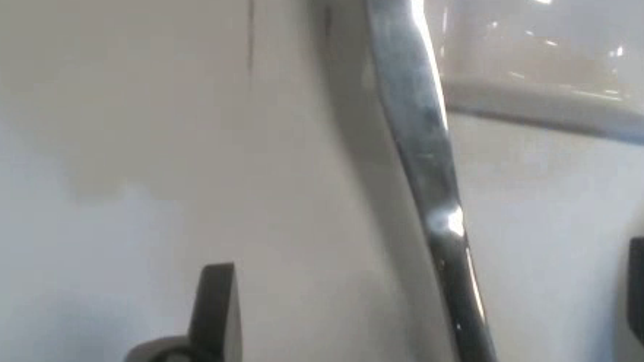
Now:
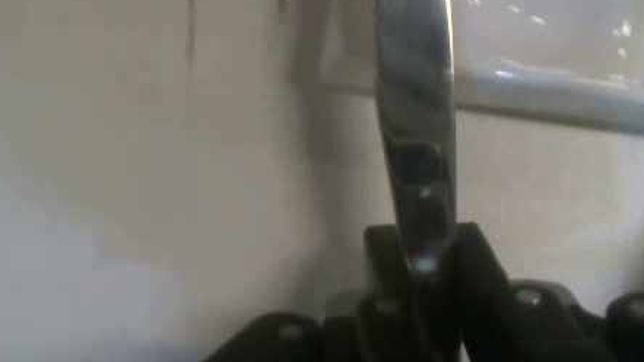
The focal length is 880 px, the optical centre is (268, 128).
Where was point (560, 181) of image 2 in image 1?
[563, 180]
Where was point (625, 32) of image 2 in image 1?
[619, 55]
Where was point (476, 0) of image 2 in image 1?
[494, 24]
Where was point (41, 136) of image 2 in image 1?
[123, 133]
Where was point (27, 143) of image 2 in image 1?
[110, 139]
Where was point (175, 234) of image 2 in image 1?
[237, 218]
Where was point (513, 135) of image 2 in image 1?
[524, 140]
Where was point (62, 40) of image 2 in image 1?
[140, 52]
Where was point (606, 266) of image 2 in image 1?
[603, 252]
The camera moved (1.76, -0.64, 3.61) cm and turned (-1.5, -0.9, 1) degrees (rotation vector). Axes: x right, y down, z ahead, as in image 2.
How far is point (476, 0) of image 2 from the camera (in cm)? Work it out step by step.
Match in image 1: (494, 24)
Lens distortion: small
Corrected for the turn = (494, 24) rotated by (1.5, 0.9, -1) degrees = (508, -4)
Disparity in x = 508 - 476 = 32 px
Pixels from centre = 508 - 268 = 240 px
Depth = (focal length * move right - pixels from centre * move ahead) / disparity = (880 * 1.76 - 240 * 3.61) / 32 = (1548.8 - 866.4) / 32 = 682.4 / 32 = 21.3 cm
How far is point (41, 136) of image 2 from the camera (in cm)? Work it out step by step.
Match in image 1: (123, 133)
Lens distortion: small
Corrected for the turn = (123, 133) rotated by (1.5, 0.9, -1) degrees = (137, 112)
Disparity in x = 137 - 41 = 96 px
Pixels from centre = 137 - 268 = -131 px
Depth = (focal length * move right - pixels from centre * move ahead) / disparity = (880 * 1.76 - (-131) * 3.61) / 96 = (1548.8 - (-472.91)) / 96 = 2021.71 / 96 = 21.1 cm
